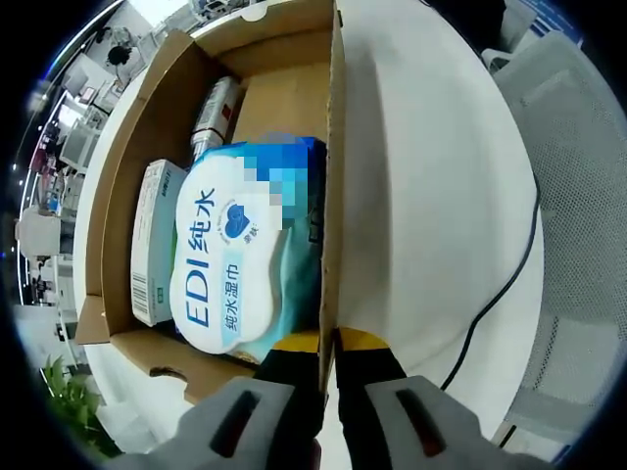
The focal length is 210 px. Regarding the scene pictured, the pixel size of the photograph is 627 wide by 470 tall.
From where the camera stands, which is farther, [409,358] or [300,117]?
[300,117]

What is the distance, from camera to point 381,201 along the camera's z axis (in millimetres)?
142

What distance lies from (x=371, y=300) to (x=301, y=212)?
0.258 feet

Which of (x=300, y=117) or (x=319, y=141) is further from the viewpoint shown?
(x=300, y=117)

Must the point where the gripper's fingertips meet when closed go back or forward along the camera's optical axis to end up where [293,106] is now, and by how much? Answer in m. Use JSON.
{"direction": "forward", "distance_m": 0.037}

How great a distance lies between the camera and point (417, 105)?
0.477 ft

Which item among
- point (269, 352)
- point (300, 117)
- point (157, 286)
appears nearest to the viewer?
point (269, 352)

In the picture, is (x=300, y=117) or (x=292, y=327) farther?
(x=300, y=117)

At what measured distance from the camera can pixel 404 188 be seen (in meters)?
0.14

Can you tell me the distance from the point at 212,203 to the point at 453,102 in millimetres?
219

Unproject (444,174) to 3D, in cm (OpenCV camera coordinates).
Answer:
(9.1, -4.9, 13.5)

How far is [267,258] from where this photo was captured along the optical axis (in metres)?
0.09

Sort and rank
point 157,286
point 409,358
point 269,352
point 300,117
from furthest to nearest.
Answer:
point 300,117 → point 409,358 → point 157,286 → point 269,352

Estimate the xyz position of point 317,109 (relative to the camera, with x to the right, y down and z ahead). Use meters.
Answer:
(-0.007, -0.113, 0.156)

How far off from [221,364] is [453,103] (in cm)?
27.3

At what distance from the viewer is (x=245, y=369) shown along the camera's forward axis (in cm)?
8.8

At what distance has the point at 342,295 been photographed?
13.8 centimetres

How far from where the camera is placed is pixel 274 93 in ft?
0.55

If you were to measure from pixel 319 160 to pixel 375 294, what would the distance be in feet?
0.30

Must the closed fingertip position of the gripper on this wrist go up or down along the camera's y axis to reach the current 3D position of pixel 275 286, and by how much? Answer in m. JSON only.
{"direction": "up", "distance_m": 0.029}

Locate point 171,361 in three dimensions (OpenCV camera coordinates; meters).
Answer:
(-0.086, 0.070, 0.077)

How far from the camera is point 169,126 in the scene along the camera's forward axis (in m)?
0.12

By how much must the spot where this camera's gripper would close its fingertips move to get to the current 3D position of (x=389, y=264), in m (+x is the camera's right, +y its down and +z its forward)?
(0.046, -0.032, 0.011)

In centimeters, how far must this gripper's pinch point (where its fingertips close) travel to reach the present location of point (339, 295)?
2.2

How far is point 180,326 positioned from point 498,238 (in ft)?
0.75

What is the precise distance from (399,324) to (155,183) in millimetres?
195

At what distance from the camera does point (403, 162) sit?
0.466 feet
